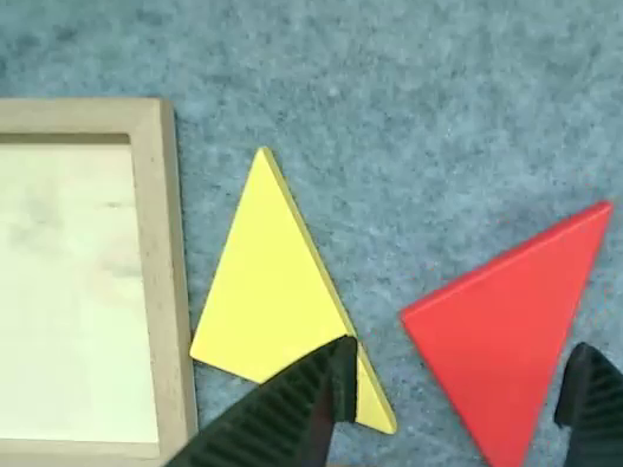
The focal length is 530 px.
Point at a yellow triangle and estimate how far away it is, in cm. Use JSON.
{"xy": [273, 307], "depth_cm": 15.8}
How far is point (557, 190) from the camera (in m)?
0.155
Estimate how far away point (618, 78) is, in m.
0.147
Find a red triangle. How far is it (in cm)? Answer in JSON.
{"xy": [491, 331], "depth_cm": 15.2}
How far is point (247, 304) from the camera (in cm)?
15.8
